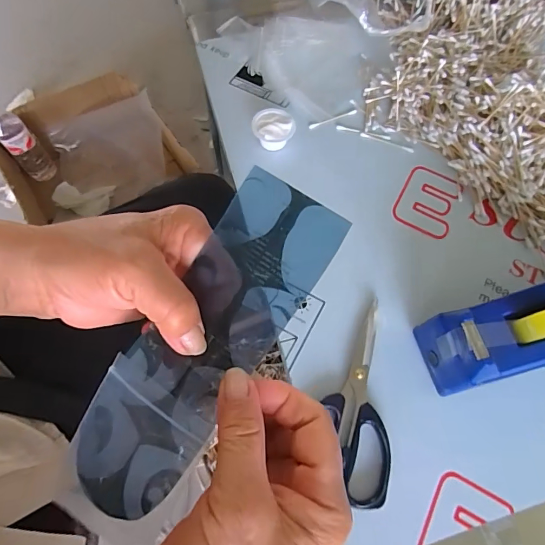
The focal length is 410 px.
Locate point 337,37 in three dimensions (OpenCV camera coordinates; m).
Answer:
(0.098, -0.354, 0.589)

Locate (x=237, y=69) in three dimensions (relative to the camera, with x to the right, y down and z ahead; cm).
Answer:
(-5.0, -29.6, 57.5)

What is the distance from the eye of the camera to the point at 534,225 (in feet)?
1.577

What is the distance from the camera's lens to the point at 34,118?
0.959 m

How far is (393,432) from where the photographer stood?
0.409 m

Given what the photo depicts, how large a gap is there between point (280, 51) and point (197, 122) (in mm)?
580

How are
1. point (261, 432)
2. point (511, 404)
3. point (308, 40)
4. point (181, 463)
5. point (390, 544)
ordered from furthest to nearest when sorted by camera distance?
point (308, 40) > point (511, 404) > point (390, 544) > point (181, 463) > point (261, 432)

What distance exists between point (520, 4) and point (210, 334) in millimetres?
640

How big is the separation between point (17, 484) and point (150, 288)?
0.192 meters

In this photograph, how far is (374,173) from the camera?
0.512 metres

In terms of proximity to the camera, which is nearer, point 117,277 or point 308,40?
point 117,277

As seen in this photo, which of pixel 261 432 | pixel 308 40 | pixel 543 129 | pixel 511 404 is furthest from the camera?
pixel 308 40

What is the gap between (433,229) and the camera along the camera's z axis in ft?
1.615

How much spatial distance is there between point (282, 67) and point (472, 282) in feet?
1.272

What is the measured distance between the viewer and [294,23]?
0.580 metres

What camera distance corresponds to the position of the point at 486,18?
0.565 metres

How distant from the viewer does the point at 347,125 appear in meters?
0.540

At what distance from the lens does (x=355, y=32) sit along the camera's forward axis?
1.931ft

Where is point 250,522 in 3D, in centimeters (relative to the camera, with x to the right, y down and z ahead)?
(-0.9, 9.6, 16.9)

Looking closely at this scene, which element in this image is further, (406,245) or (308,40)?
(308,40)

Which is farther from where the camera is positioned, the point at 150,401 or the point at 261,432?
the point at 150,401

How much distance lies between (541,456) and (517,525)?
2.58 inches

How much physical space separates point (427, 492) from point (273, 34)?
59.0 cm
